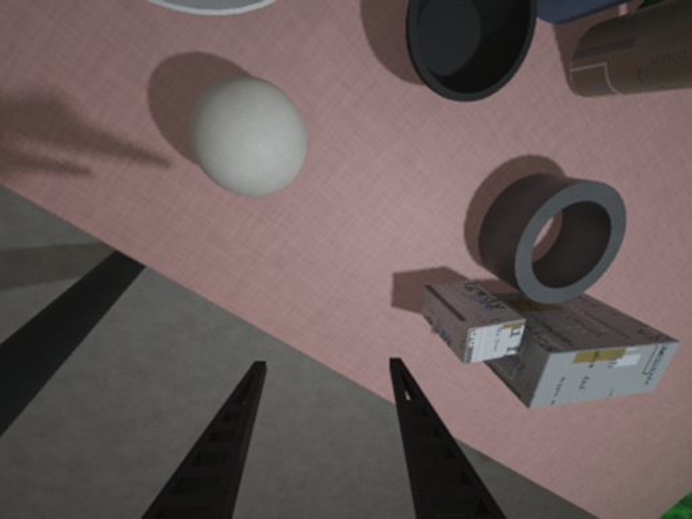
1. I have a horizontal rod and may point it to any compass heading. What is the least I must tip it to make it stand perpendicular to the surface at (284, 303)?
~90°
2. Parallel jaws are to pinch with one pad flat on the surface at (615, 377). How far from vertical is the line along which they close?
~0°
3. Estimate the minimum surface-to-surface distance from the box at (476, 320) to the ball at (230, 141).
~16 cm
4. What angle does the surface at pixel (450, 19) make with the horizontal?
~0°
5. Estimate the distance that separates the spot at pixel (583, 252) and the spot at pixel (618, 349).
~9 cm
